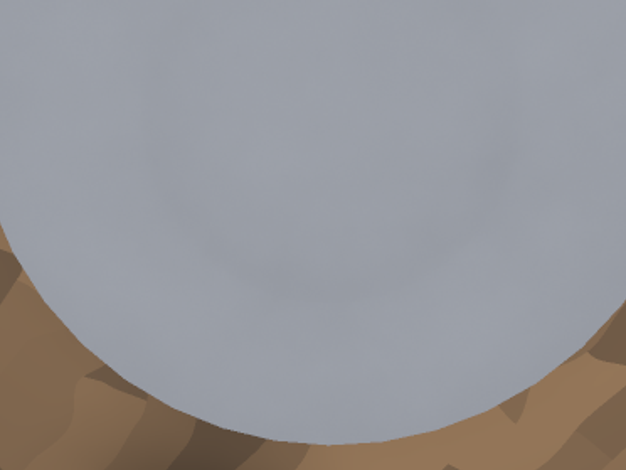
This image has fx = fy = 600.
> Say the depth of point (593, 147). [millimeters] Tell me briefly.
Point (593, 147) is at a depth of 193 millimeters.
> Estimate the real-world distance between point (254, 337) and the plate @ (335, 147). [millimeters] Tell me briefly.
Point (254, 337) and the plate @ (335, 147) sit about 74 millimeters from each other.
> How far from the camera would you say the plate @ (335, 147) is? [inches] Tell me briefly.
From the lens, the plate @ (335, 147) is about 7.9 inches away.
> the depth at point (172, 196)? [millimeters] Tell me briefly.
Relative to the camera, point (172, 196) sits at a depth of 207 millimeters.
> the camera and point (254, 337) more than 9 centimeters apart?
Yes.
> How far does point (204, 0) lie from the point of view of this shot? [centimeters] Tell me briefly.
Point (204, 0) is at a depth of 18.8 centimeters.
